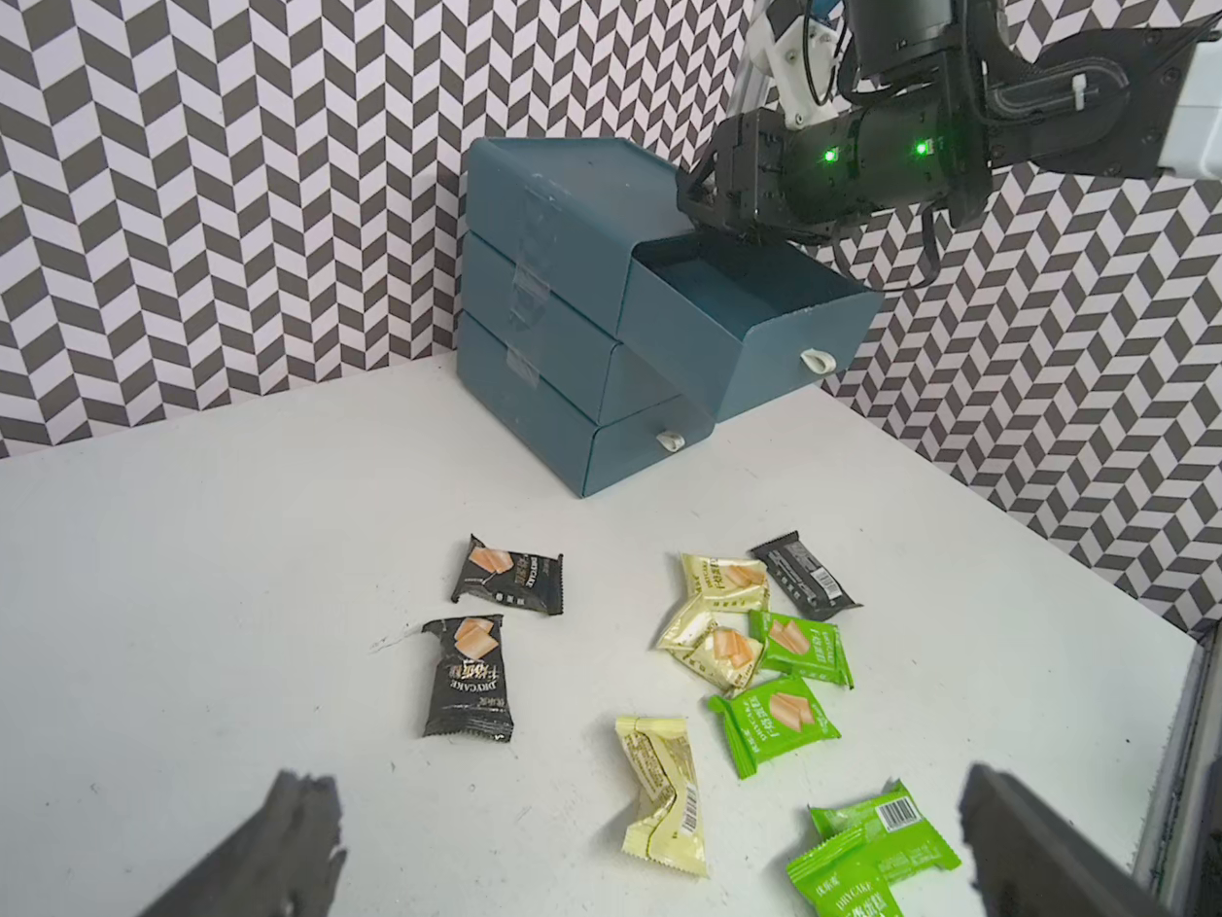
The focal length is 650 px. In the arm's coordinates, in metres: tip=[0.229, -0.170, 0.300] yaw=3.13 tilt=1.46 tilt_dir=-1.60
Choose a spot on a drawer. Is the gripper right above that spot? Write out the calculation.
Drawer: at (584, 364)
Going straight down, the gripper lands: below the image
Error right in the image: about 0.014 m
Error up in the image: about 0.399 m
Image right, in the arm's axes = (cos(yaw), sin(yaw)) = (cos(3.13), sin(3.13)) = (-1.000, 0.012)
Image up, in the arm's axes = (-sin(yaw), cos(yaw)) = (-0.012, -1.000)
Move = error right * image right + error up * image up = 0.014 * (-1.000, 0.012) + 0.399 * (-0.012, -1.000) = (-0.019, -0.399) m
Goal = tip + move = (0.229, -0.170) + (-0.019, -0.399) = (0.210, -0.569) m
Distance to move = sqrt((-0.019)^2 + (-0.399)^2) = 0.399 m
Lined up (within 0.02 m)? 0.399 >= 0.02, so no
